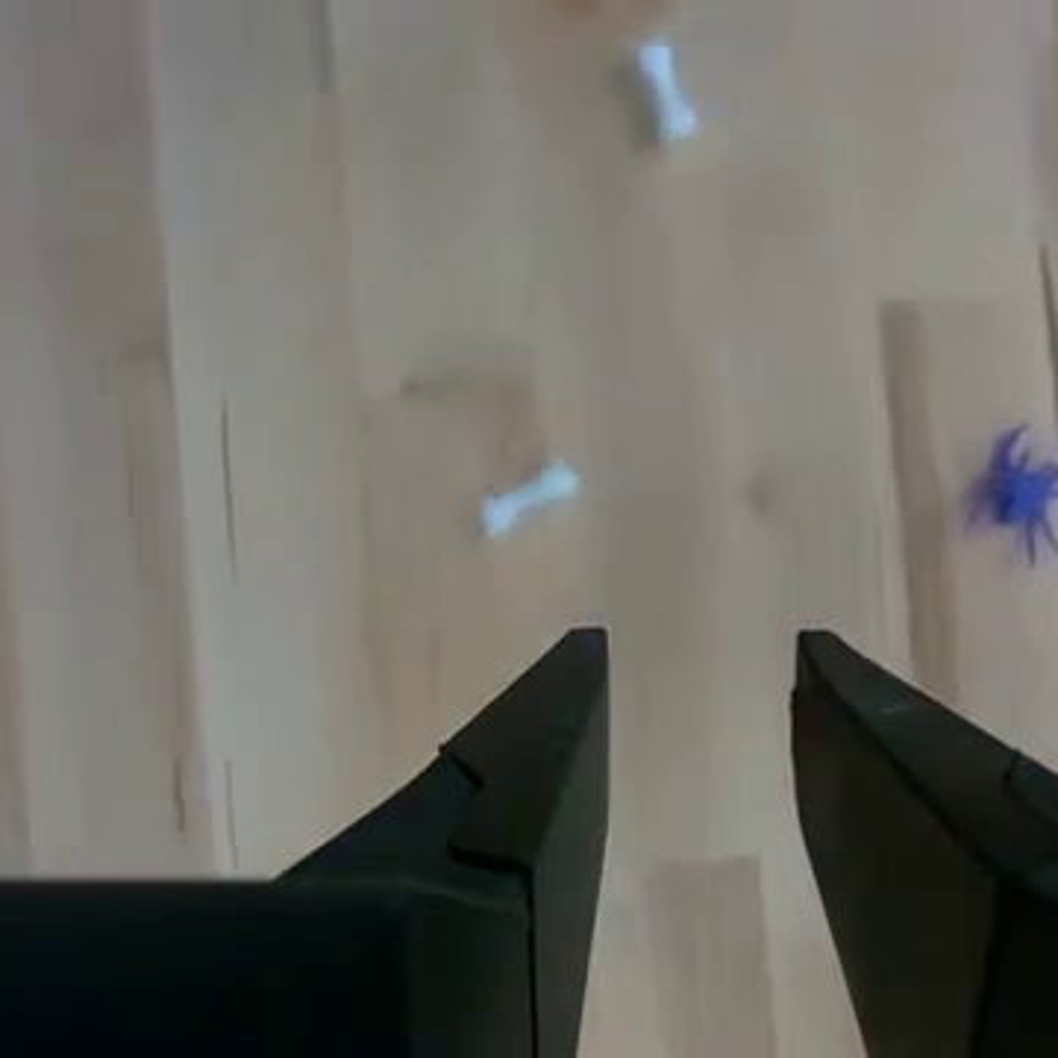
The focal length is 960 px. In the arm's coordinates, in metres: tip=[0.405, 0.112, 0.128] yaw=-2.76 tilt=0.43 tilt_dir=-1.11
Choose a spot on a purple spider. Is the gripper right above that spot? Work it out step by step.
Purple spider: pixel (1018, 489)
Spot straight below the gripper: (692, 633)
Offset right in the image ~ 0.083 m
Offset up in the image ~ 0.037 m
Image right, in the arm's axes = (cos(yaw), sin(yaw)) = (cos(-2.76), sin(-2.76)) = (-0.928, -0.372)
Image up, in the arm's axes = (-sin(yaw), cos(yaw)) = (0.372, -0.928)
Move = offset right * image right + offset up * image up = 0.083 * (-0.928, -0.372) + 0.037 * (0.372, -0.928) = (-0.063, -0.065) m
Target = tip + move = (0.405, 0.112) + (-0.063, -0.065) = (0.342, 0.047) m
Distance to move = sqrt((-0.063)**2 + (-0.065)**2) = 0.091 m
Lined up (within 0.02 m)? 0.091 >= 0.02, so no
